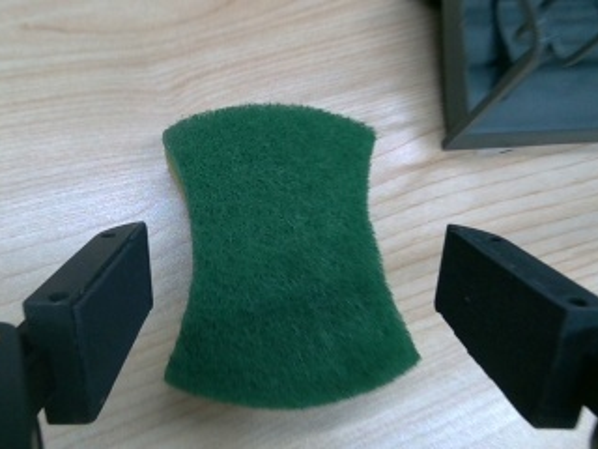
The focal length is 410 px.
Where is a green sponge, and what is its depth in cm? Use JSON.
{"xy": [292, 341], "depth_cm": 12.0}
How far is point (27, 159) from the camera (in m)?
0.157
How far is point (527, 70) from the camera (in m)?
0.130
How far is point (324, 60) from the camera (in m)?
0.187
